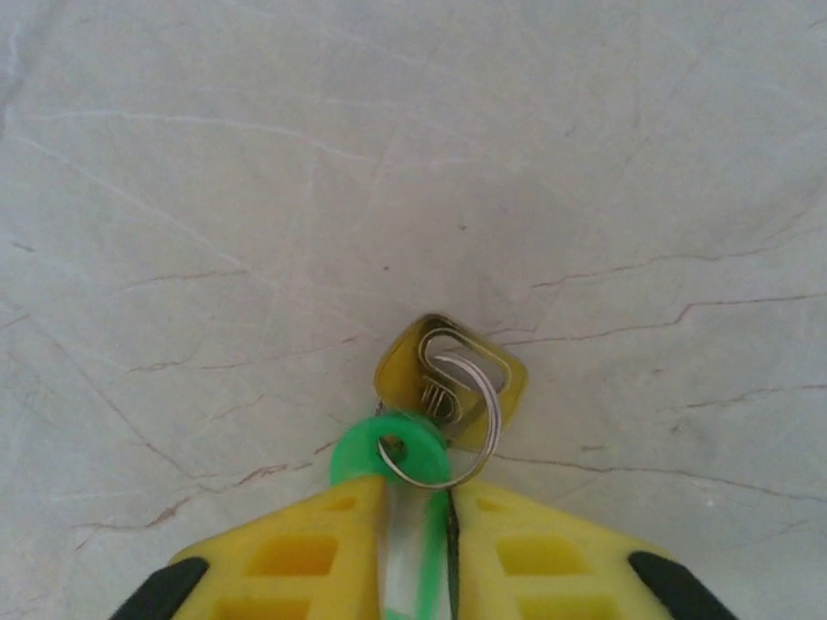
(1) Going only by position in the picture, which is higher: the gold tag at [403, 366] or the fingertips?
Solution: the gold tag at [403, 366]
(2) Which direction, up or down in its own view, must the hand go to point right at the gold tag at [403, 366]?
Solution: up
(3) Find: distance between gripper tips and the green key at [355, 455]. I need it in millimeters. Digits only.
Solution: 14
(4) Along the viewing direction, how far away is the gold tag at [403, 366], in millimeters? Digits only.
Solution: 92
